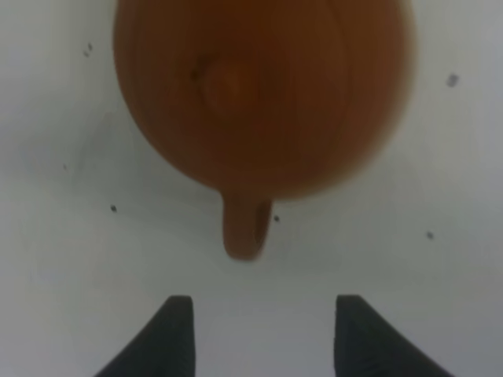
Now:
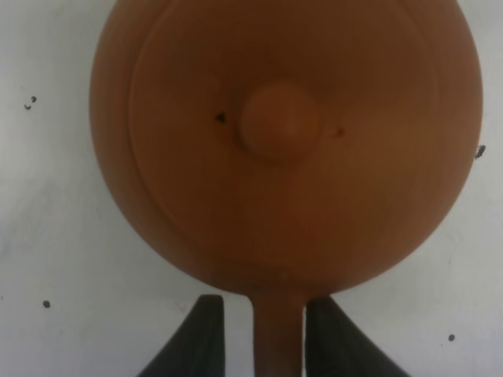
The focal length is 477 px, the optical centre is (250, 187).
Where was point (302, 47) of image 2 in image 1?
out of view
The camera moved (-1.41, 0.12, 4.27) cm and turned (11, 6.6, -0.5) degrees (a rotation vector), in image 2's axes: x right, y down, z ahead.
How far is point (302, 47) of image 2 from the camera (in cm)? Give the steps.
Match in image 1: out of view, so can't triangulate
Estimated depth ≈ 11.4 cm
